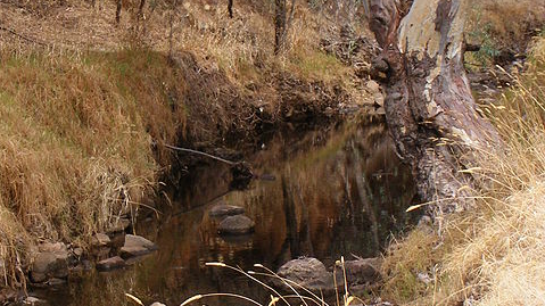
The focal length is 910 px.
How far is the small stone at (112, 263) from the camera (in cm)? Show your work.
Edges: (96, 267), (124, 260)
True size ≈ 30.7 cm
Size in pixels = √((124 - 96)² + (267 - 260)²) = 29 px
Distance from the camera = focal length · true size / size in pixels = 910 · 30.7 / 29 = 963.3 cm
